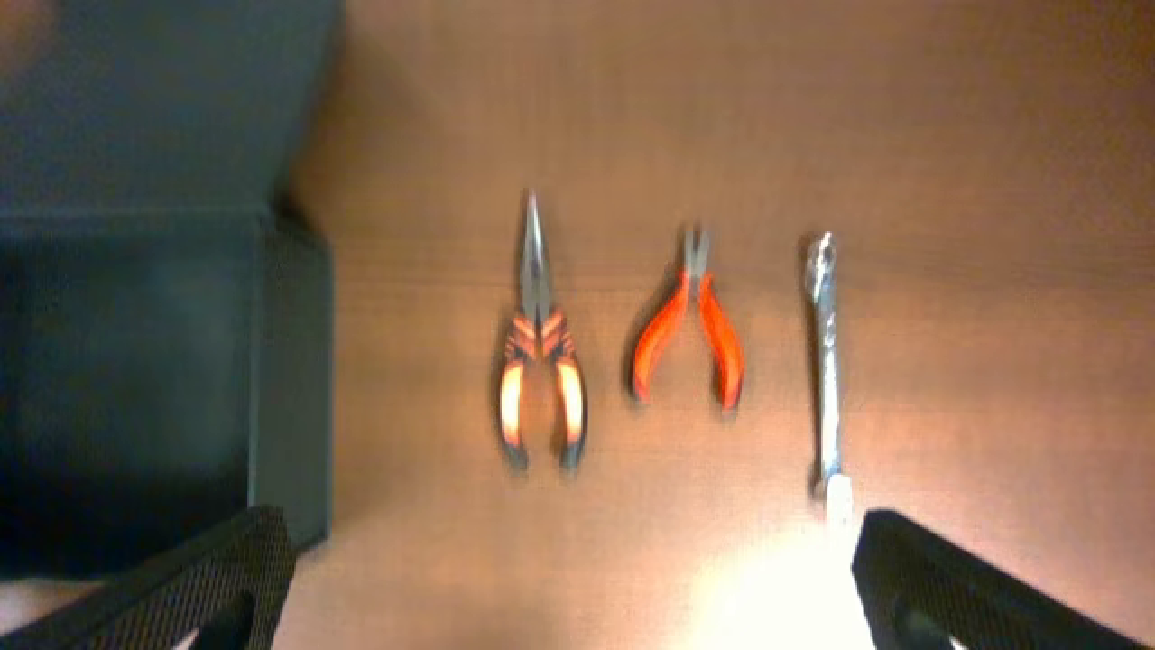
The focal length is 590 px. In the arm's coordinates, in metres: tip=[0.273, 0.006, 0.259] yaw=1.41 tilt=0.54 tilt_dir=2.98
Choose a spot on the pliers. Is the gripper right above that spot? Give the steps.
Pliers: at (695, 282)
Where the gripper would land: (573, 429)
Error right in the picture: about 0.074 m
Error up in the picture: about 0.091 m
Picture right, in the arm's axes = (cos(yaw), sin(yaw)) = (cos(1.41), sin(1.41)) = (0.160, 0.987)
Picture up, in the arm's axes = (-sin(yaw), cos(yaw)) = (-0.987, 0.160)
Move = error right * picture right + error up * picture up = 0.074 * (0.160, 0.987) + 0.091 * (-0.987, 0.160) = (-0.078, 0.088) m
Goal = tip + move = (0.273, 0.006) + (-0.078, 0.088) = (0.195, 0.094) m
Distance to move = sqrt((-0.078)^2 + 0.088^2) = 0.118 m
Lined up (within 0.02 m)? 0.118 >= 0.02, so no
